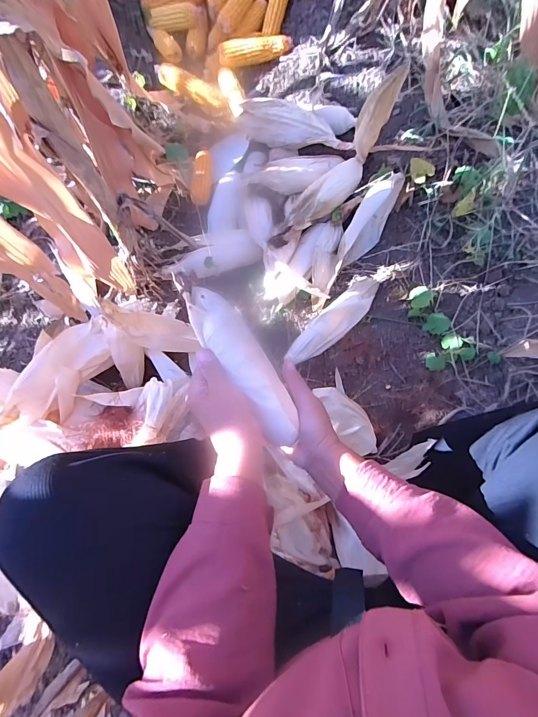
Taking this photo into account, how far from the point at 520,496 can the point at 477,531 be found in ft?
0.18

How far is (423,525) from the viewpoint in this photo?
33.7cm

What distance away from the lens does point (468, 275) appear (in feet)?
2.31

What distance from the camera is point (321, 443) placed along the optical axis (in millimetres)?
405

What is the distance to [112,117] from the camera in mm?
484

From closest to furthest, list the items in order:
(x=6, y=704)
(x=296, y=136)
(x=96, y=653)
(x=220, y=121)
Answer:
(x=96, y=653) → (x=6, y=704) → (x=296, y=136) → (x=220, y=121)

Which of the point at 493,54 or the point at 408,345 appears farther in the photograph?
the point at 493,54

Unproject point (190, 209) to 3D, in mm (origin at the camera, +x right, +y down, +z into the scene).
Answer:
(-183, -346, 830)

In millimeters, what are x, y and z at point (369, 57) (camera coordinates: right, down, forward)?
(238, -714, 847)

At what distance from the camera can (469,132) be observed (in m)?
0.70

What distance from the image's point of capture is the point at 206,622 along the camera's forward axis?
29.5 cm

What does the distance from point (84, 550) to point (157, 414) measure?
270mm

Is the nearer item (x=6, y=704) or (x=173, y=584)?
(x=173, y=584)

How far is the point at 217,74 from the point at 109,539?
3.629ft

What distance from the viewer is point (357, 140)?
0.70m

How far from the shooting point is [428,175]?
0.70m

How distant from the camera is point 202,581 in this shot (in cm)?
30.6

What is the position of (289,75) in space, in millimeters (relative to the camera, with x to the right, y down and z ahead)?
(51, -716, 902)

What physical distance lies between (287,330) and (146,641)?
1.953 feet

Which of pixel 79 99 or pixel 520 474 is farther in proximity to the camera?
pixel 79 99

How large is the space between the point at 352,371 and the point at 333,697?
562 mm

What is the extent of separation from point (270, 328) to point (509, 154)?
560mm

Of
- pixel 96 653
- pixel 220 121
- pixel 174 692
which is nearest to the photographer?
pixel 174 692
